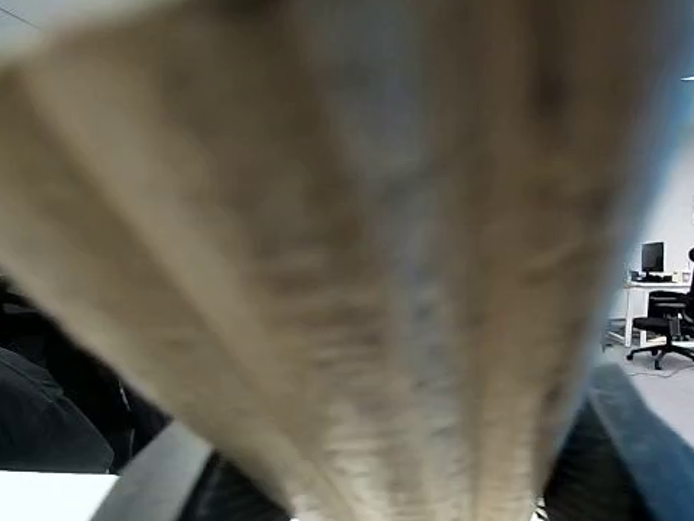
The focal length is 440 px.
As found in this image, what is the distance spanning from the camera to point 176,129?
33 millimetres

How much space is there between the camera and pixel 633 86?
0.029m

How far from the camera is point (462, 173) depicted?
0.032 m

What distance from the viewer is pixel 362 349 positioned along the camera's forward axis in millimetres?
44

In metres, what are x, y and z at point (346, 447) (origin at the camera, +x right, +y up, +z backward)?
(0.000, -0.024, -0.054)

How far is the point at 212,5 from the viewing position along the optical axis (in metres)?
0.029

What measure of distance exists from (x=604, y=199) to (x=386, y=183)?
1.7cm

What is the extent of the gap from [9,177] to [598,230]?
47 mm

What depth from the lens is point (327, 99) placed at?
0.031m

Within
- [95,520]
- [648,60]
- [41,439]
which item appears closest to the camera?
[648,60]

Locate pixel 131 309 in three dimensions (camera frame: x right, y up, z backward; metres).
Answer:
(-0.021, -0.005, -0.045)

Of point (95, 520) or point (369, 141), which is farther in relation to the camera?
point (95, 520)

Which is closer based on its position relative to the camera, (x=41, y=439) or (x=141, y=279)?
(x=141, y=279)

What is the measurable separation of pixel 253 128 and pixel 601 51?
23 mm

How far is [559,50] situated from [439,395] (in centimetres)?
3.4

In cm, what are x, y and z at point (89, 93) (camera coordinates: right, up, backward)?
(-1.7, 1.1, -3.3)

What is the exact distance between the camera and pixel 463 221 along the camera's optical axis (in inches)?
1.34

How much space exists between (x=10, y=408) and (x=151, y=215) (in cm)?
103.4

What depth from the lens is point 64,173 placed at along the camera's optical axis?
37mm

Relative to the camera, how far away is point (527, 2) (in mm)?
28

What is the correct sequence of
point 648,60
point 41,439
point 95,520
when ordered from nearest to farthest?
1. point 648,60
2. point 95,520
3. point 41,439

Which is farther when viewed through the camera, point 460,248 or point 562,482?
point 562,482
